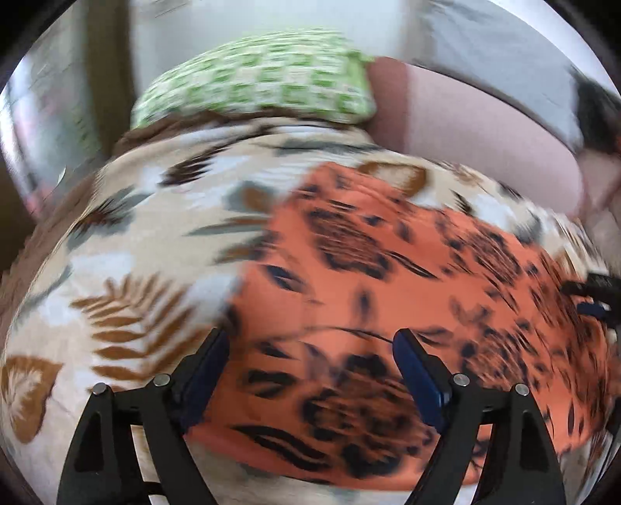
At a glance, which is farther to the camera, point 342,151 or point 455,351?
point 342,151

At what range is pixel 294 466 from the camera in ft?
0.279

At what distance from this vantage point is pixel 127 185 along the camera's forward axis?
27.7 cm

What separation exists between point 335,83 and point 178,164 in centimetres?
28.8

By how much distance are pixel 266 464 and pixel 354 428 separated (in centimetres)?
4.9

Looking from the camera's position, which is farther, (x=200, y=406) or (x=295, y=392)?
(x=295, y=392)

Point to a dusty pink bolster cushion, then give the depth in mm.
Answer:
(466, 124), 362 mm

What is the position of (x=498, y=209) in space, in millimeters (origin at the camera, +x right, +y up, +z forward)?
(325, 98, 305)

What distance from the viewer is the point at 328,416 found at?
105 mm

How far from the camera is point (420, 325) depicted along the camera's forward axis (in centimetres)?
14.9

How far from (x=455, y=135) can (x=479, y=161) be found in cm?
8.2

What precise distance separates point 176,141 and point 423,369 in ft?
1.365

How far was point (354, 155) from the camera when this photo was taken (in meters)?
0.353

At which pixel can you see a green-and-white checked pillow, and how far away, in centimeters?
[256, 82], 31.9 centimeters

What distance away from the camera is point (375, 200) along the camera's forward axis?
0.758ft

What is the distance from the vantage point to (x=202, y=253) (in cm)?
20.1

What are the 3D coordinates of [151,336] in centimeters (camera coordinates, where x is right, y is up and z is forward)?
(-11.9, -5.2, 14.5)

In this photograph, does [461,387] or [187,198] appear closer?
[461,387]

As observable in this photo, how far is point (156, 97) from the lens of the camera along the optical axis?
12.86 inches
